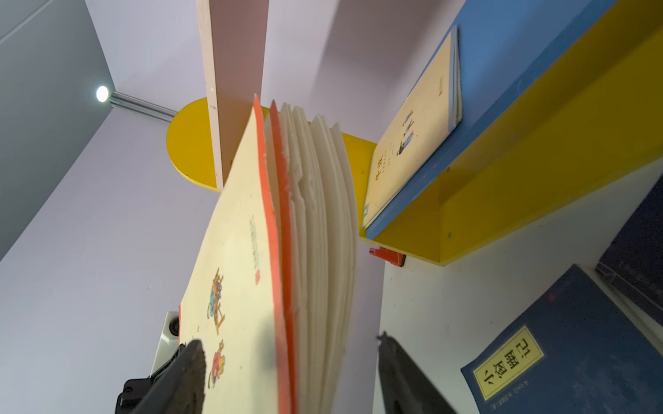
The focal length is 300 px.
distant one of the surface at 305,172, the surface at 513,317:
the surface at 513,317
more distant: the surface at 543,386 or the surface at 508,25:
the surface at 543,386
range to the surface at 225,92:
13 inches
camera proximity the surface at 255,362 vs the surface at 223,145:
the surface at 255,362
